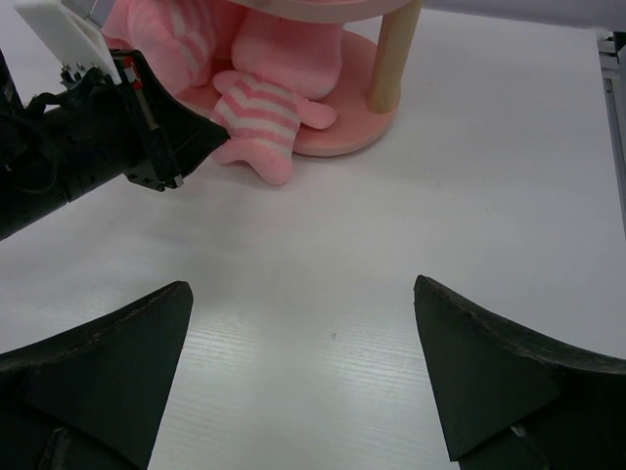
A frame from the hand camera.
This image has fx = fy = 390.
Find out if the spot at pixel [38, 65] is farther than 100 centimeters from the camera

No

Find out if the spot at pixel [324, 197] is farther than 17 centimeters from the camera

Yes

Find out if the spot at pixel [519, 151] is farther than 30 centimeters from the camera

Yes

Find out if the spot at pixel [448, 204] is farther than 20 centimeters from the camera

Yes

Find out if the spot at pixel [380, 97] is farther than 21 centimeters from the camera

Yes

Find out if the spot at pixel [254, 33] is farther than 68 centimeters from the camera

No

Where along the depth axis is the spot at pixel [563, 157], counting from the camera, in centimetres? Just the number.

44.1

